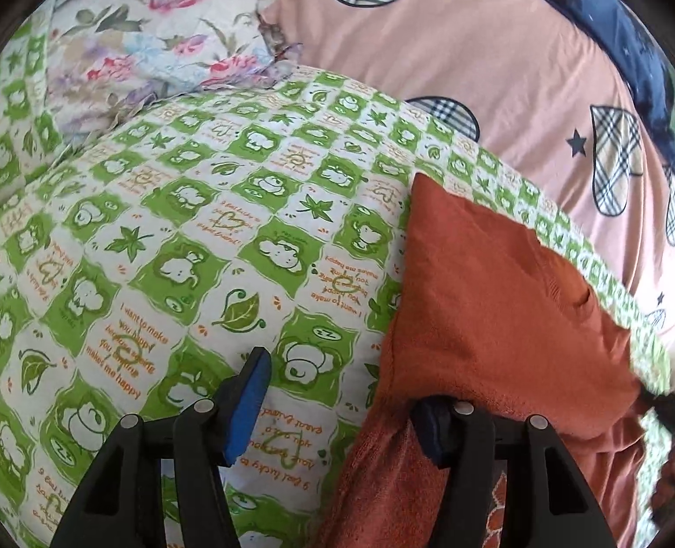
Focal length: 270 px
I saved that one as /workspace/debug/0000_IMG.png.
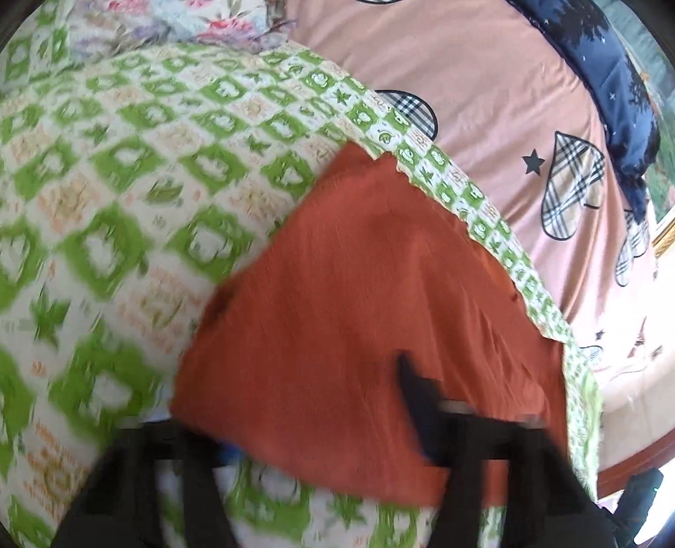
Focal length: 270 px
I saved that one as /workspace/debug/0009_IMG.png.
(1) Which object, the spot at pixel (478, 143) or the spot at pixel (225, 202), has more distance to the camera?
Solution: the spot at pixel (478, 143)
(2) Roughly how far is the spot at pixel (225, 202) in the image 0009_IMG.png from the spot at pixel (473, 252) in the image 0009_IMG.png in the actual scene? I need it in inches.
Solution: 10.3 inches
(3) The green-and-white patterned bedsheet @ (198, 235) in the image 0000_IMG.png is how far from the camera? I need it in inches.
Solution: 5.5 inches
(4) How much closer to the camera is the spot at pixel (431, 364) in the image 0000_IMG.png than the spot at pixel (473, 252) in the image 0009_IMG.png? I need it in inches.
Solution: 7.5 inches
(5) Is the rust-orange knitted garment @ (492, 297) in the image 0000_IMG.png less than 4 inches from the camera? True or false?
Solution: false
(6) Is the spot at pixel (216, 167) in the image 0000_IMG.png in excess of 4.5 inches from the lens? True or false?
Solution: true
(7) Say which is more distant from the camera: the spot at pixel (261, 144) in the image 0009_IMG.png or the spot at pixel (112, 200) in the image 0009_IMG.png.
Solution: the spot at pixel (261, 144) in the image 0009_IMG.png
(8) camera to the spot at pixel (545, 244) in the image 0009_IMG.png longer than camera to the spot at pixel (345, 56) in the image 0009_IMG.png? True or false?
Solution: true
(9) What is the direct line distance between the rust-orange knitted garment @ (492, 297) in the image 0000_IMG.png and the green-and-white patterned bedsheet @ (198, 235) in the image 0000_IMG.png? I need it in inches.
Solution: 7.2 inches
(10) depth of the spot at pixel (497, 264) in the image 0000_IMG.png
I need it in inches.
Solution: 7.4 inches
